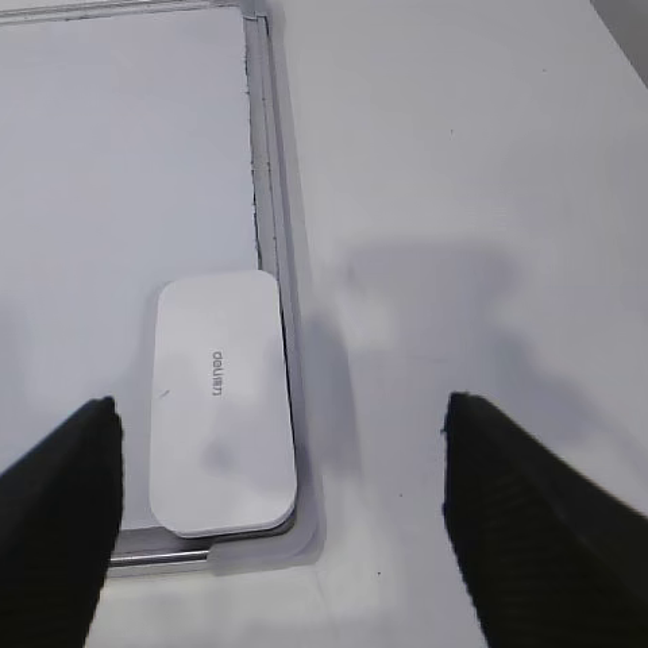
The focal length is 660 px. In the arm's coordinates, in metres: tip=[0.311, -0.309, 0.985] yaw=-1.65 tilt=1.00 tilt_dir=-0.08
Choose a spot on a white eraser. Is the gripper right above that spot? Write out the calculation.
White eraser: at (220, 398)
Spot straight below the gripper: (277, 602)
Error right in the image ~ -0.024 m
Error up in the image ~ 0.076 m
Image right, in the arm's axes = (cos(yaw), sin(yaw)) = (cos(-1.65), sin(-1.65)) = (-0.079, -0.997)
Image up, in the arm's axes = (-sin(yaw), cos(yaw)) = (0.997, -0.079)
Move = error right * image right + error up * image up = -0.024 * (-0.079, -0.997) + 0.076 * (0.997, -0.079) = (0.078, 0.018) m
Target = tip + move = (0.311, -0.309) + (0.078, 0.018) = (0.389, -0.291) m
Length of the move = sqrt(0.078**2 + 0.018**2) = 0.080 m
Lined up (within 0.02 m)? 0.080 >= 0.02, so no
